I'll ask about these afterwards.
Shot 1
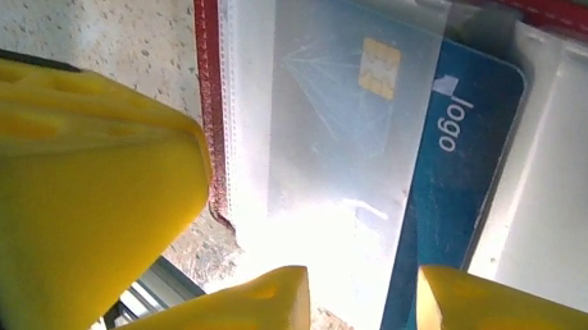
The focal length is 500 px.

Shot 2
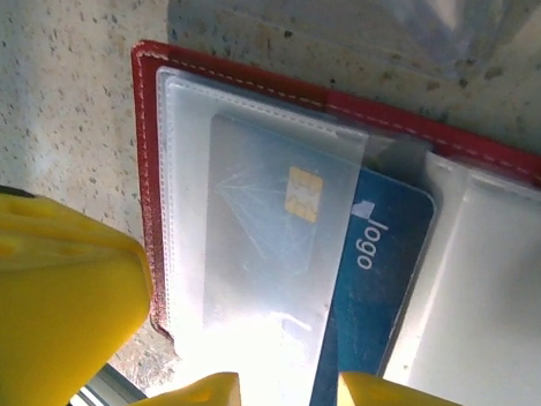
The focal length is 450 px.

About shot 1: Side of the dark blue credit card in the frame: right.
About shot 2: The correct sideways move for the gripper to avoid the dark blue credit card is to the left.
